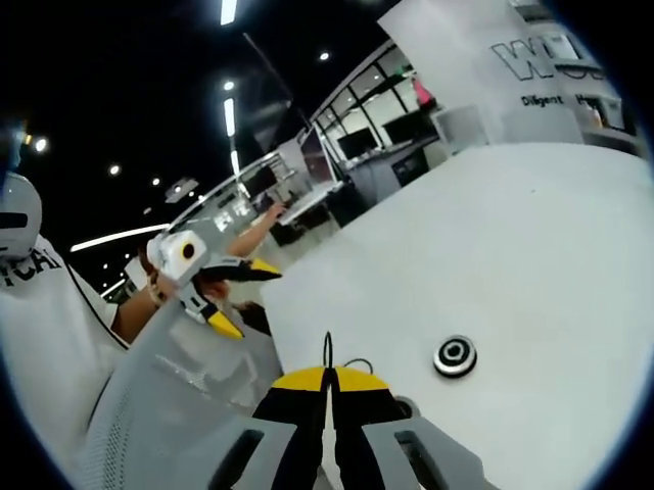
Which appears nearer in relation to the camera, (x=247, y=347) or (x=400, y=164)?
(x=247, y=347)

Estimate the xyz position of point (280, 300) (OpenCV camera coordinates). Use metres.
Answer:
(-0.111, 0.089, 0.474)

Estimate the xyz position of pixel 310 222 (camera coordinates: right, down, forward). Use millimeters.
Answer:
(-358, -726, 3926)

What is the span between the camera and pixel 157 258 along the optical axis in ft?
0.760

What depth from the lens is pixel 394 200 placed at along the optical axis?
66.1cm

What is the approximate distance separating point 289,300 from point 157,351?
0.294 metres

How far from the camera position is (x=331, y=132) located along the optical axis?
4.379 metres

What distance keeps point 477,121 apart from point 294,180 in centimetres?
366.4

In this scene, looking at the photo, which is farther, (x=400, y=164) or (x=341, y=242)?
(x=400, y=164)

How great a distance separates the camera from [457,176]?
576 millimetres

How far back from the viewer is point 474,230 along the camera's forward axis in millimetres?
318

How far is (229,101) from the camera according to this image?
1.946 meters

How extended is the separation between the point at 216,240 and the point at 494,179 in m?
5.365

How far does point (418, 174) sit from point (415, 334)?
2.273 metres

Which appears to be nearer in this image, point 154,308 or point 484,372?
point 484,372

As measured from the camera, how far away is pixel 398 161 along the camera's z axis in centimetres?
194.4

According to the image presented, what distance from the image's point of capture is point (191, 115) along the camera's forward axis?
6.869ft

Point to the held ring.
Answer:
(327, 353)
